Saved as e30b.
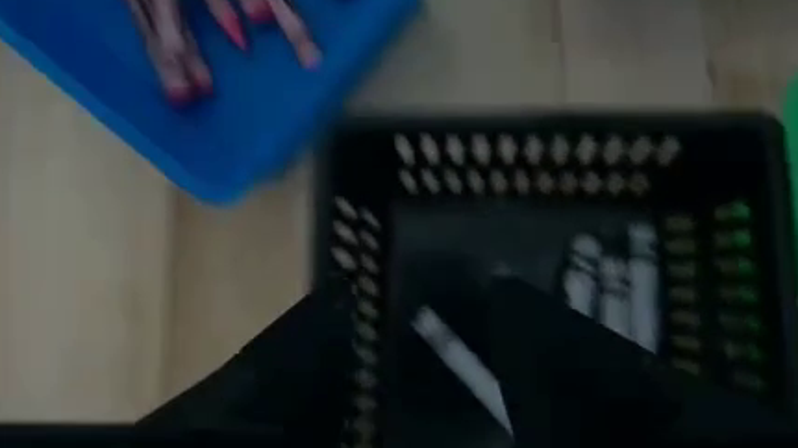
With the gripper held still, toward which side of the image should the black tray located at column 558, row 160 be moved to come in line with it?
left

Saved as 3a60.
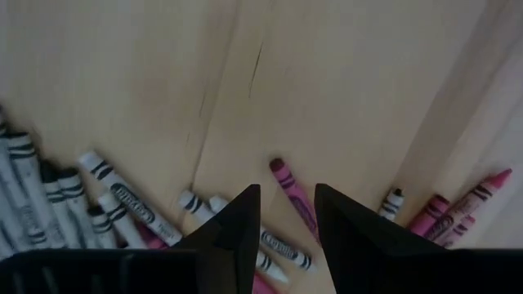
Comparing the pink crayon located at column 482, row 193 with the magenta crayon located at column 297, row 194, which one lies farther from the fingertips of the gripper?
the pink crayon

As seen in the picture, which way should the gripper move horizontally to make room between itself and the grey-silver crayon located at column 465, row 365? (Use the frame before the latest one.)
left

